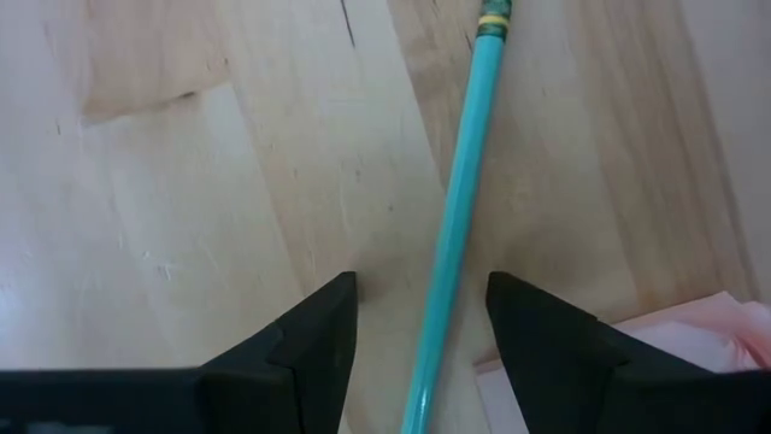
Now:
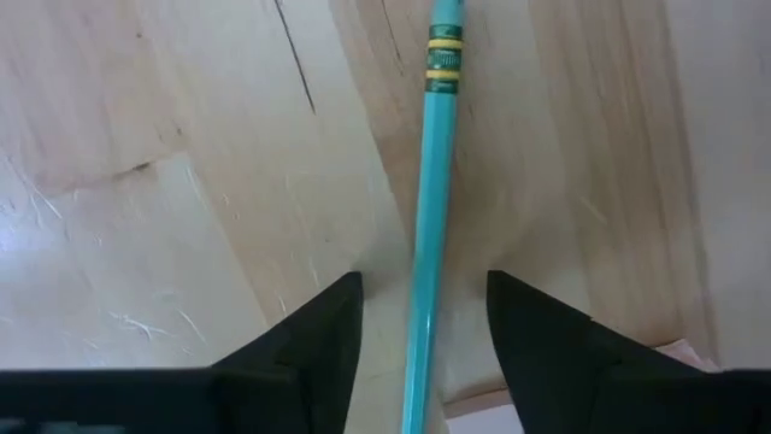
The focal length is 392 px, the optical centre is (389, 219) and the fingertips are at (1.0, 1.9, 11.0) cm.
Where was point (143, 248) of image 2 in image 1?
[176, 180]
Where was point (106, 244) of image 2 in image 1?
[141, 174]
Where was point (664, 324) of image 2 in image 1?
[702, 276]
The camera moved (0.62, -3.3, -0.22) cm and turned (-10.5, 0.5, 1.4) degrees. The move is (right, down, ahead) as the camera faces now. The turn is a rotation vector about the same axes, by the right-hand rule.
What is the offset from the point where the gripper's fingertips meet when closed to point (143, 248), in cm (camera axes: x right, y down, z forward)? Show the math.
In image 1: (176, 180)
Lens distortion: small
Without the rotation = (176, 180) rotated by (10.5, -0.5, -1.4) degrees = (162, 110)
Parallax in y = 110 - 248 = -138 px
Pixels from centre = 110 - 219 = -109 px
Depth = (focal length × move down - pixels from centre × move ahead) / parallax = (392 × (-3.3) - (-109) × (-0.22)) / (-138) = (-1293.6 - 23.98) / (-138) = -1317.58 / (-138) = 9.5 cm
Right of the camera = (x - centre x) × depth / focal length = (143 - 389) × 9.5 / 392 = -6.0 cm
Down from the camera = (y - centre y) × depth / focal length = (248 - 219) × 9.5 / 392 = 0.7 cm
From the fingertips = (right, down, depth) - fingertips = (-6.0, 0.7, 9.5) - (1.0, 1.9, 11.0) = (-7.0, -1.2, -1.5) cm
Between the fingers? no
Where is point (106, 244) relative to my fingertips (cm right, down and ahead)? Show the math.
In image 1: (141, 174)
Lens distortion: small
Without the rotation = (141, 174) rotated by (10.5, -0.5, -1.4) degrees = (125, 105)
Parallax in y = 105 - 244 = -139 px
Pixels from centre = 105 - 219 = -114 px
Depth = (focal length × move down - pixels from centre × move ahead) / parallax = (392 × (-3.3) - (-114) × (-0.22)) / (-139) = (-1293.6 - 25.08) / (-139) = -1318.68 / (-139) = 9.5 cm
Right of the camera = (x - centre x) × depth / focal length = (106 - 389) × 9.5 / 392 = -6.9 cm
Down from the camera = (y - centre y) × depth / focal length = (244 - 219) × 9.5 / 392 = 0.6 cm
From the fingertips = (right, down, depth) - fingertips = (-6.9, 0.6, 9.5) - (1.0, 1.9, 11.0) = (-7.9, -1.3, -1.5) cm
Between the fingers? no
